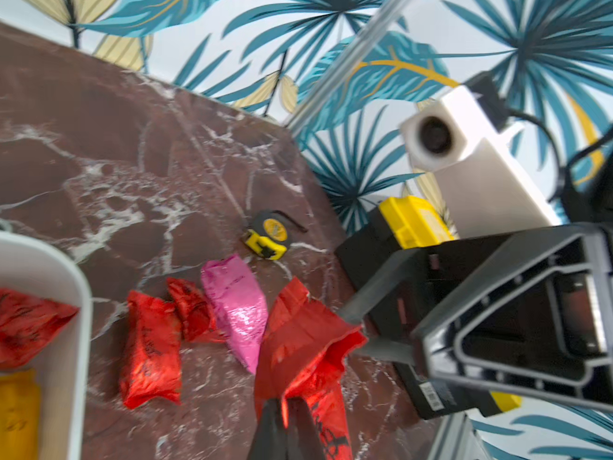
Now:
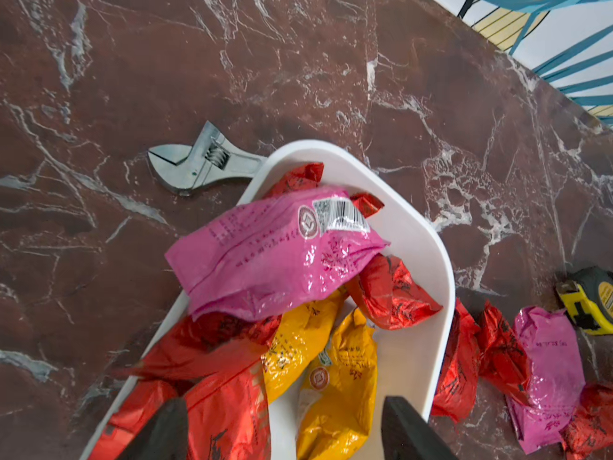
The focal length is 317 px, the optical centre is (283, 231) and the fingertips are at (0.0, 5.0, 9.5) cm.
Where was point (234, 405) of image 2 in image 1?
out of view
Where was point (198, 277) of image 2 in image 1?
out of view
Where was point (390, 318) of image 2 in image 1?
[0, 352]
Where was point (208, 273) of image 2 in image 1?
out of view
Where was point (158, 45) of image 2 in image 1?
out of view
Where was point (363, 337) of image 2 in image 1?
out of view
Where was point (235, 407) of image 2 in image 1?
out of view
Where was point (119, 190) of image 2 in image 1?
out of view
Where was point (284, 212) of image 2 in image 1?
out of view
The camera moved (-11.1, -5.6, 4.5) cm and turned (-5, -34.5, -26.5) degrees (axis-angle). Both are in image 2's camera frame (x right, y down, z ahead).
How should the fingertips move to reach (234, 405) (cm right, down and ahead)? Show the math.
In image 1: out of view, so can't triangulate
Estimated depth ~ 17.2 cm
Right of the camera ~ -2.7 cm
Down from the camera ~ 8.8 cm
Offset = (right, down, depth) - fingertips = (-2.7, 8.8, 17.2) - (0.0, 5.0, 9.5) = (-2.7, 3.8, 7.7) cm
Between the fingers? no
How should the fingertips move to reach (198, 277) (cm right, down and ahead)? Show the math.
In image 1: out of view, so can't triangulate
Estimated depth ~ 13.8 cm
Right of the camera = (x - centre x) * depth / focal length = (198 - 283) * 13.8 / 317 = -3.7 cm
Down from the camera = (y - centre y) * depth / focal length = (277 - 231) * 13.8 / 317 = 2.0 cm
Offset = (right, down, depth) - fingertips = (-3.7, 2.0, 13.8) - (0.0, 5.0, 9.5) = (-3.7, -3.0, 4.3) cm
Between the fingers? no
